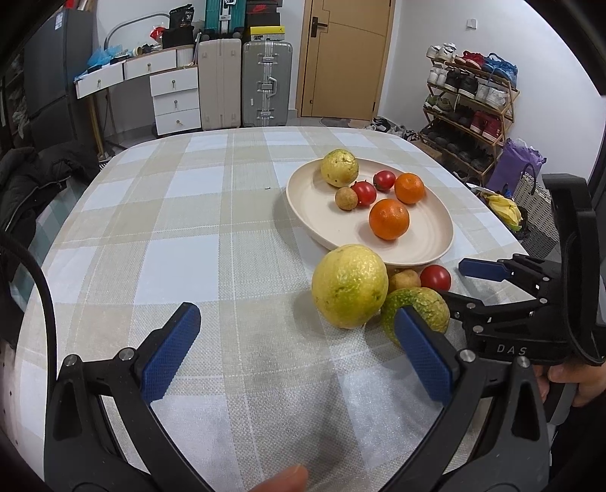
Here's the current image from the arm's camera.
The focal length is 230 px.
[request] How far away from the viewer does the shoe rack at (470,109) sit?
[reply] Around 42.2 inches.
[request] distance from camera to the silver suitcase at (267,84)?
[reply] Around 53.7 inches.
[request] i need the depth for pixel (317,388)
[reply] Around 5.1 inches.
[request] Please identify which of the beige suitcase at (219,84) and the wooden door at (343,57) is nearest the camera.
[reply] The beige suitcase.
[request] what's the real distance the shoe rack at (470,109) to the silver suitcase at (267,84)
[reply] Around 56.3 inches.
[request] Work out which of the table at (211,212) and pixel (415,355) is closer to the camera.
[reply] Pixel (415,355).
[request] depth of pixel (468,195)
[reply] Around 13.7 inches.
